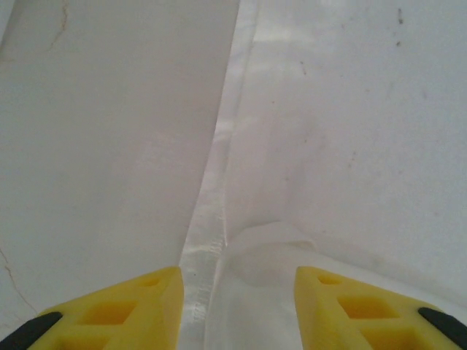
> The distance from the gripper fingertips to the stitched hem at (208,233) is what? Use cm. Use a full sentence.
Distance from the claw tips to the stitched hem at (208,233) is estimated at 6 cm.
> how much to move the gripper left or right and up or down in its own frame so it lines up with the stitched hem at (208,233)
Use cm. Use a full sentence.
Aligning the claw with the stitched hem at (208,233) in the gripper's own frame takes 2 cm left and 2 cm down.
